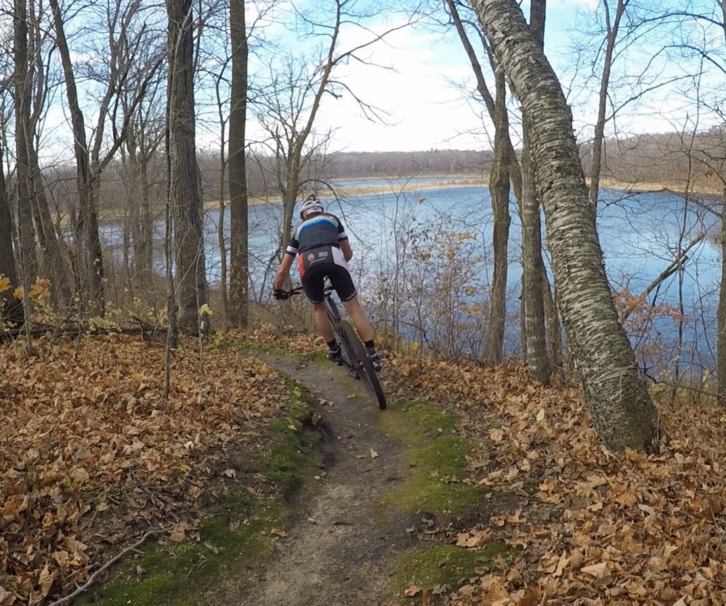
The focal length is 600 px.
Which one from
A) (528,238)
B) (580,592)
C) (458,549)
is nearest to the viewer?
(580,592)

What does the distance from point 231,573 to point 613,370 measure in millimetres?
3063

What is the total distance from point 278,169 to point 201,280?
24.3ft

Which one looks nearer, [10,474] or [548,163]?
[10,474]

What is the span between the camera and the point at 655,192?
42.5ft

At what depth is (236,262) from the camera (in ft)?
46.1

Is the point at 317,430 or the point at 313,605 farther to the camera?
the point at 317,430

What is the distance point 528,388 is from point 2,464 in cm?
554

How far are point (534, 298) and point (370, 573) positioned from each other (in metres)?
5.72

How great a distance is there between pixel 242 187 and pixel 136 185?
1288 cm

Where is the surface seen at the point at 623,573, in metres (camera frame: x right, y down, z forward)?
(1.42, 1.47, 3.25)

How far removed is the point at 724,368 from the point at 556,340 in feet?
10.4

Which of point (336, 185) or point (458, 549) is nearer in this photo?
point (458, 549)

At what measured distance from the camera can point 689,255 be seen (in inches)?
511

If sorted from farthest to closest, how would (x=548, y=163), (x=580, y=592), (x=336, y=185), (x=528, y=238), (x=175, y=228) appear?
(x=336, y=185) > (x=528, y=238) > (x=175, y=228) > (x=548, y=163) > (x=580, y=592)

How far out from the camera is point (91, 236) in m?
11.0

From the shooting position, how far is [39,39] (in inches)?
352

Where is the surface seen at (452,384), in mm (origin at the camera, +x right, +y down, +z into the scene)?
(1126, 1020, 7494)

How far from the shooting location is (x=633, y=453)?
4.46 metres

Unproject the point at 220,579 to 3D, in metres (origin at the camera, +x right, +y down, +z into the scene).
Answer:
(-0.88, 1.72, 3.70)

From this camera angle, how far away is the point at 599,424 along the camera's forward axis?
4679 mm

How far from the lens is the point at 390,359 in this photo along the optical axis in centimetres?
875

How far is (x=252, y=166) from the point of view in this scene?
2023cm
